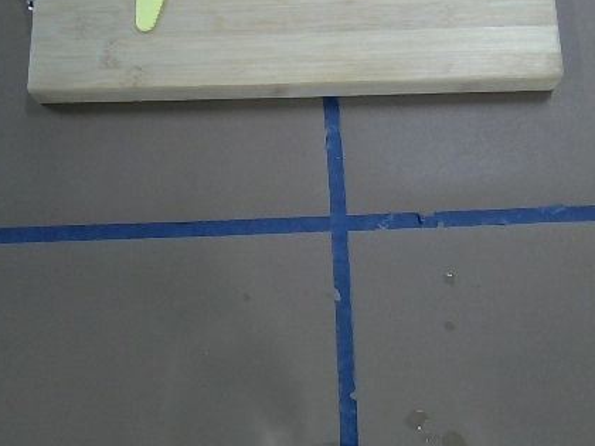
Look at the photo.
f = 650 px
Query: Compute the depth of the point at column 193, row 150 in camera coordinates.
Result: roughly 0.414 m
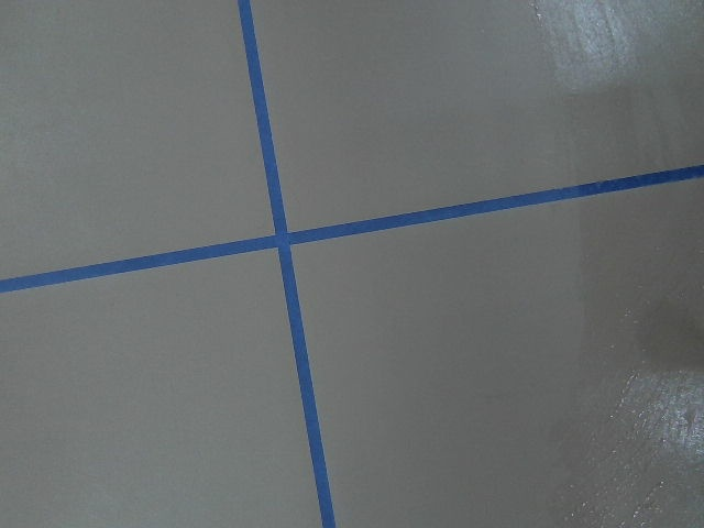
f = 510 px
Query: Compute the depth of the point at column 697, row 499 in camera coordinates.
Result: roughly 0.417 m
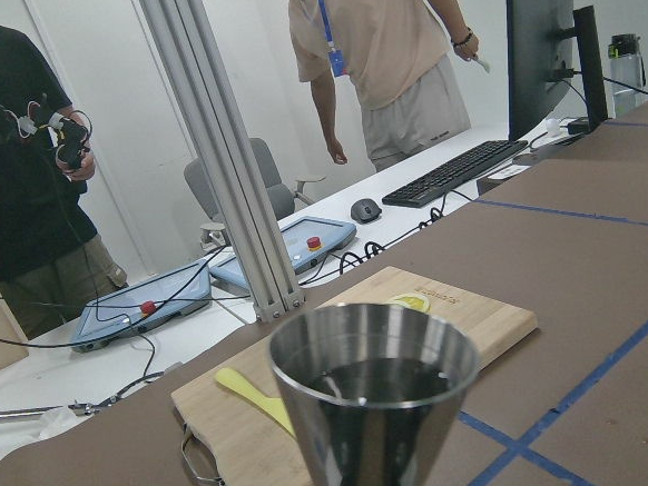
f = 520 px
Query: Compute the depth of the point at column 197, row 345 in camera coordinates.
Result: roughly 0.933 m
